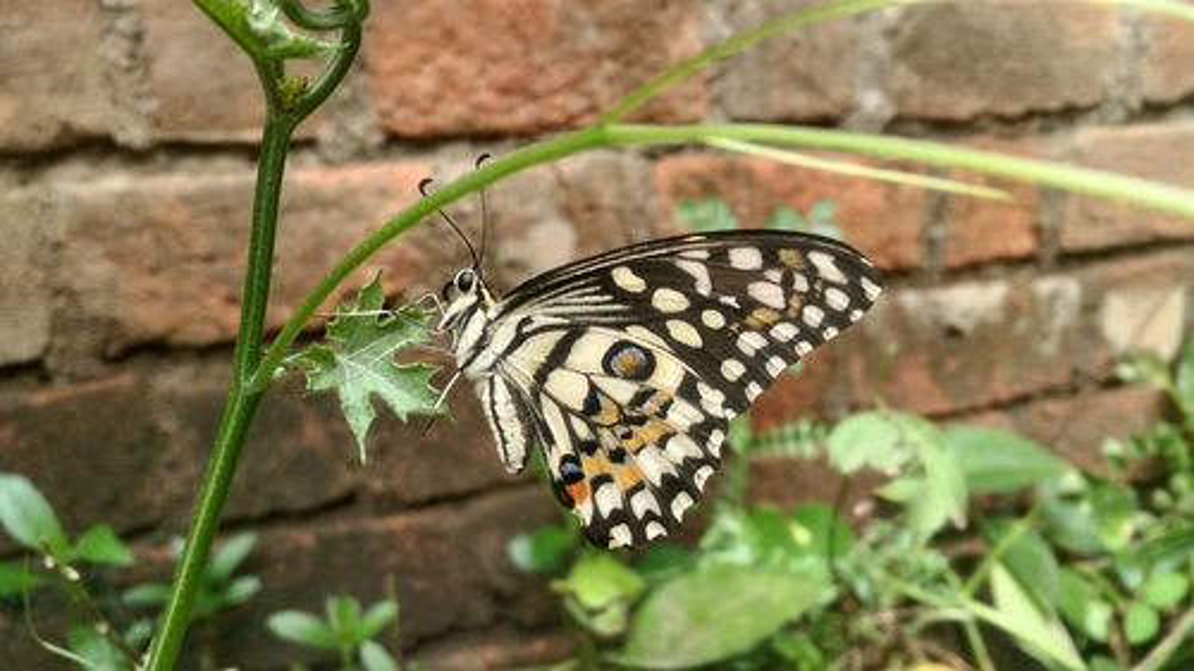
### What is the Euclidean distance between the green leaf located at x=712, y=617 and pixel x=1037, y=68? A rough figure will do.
Approx. 6 in

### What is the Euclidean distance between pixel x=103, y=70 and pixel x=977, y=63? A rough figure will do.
Approx. 8 in

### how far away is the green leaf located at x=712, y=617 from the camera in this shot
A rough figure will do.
Approx. 14 in

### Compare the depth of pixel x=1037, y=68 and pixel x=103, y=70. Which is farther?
Pixel x=1037, y=68

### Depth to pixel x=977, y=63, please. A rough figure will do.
Approx. 16 in

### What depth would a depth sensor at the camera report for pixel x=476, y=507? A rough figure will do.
Approx. 15 in

